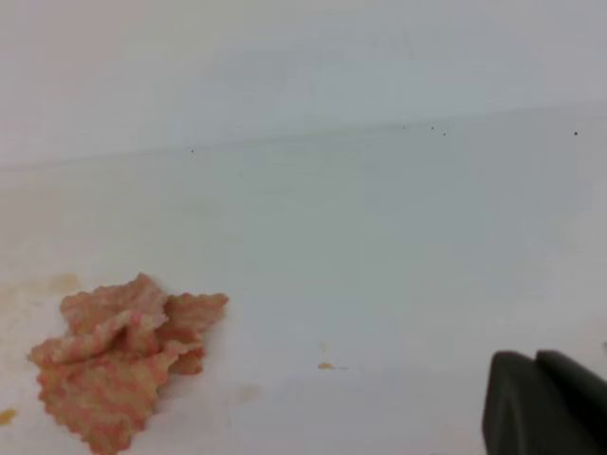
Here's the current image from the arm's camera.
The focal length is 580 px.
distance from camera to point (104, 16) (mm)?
~499 millimeters

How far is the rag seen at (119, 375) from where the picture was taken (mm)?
~335 millimeters

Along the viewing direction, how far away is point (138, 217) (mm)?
~477 millimeters

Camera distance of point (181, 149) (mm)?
~565 millimeters

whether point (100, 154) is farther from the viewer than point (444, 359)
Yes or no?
yes

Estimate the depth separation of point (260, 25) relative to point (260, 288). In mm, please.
~110 millimeters

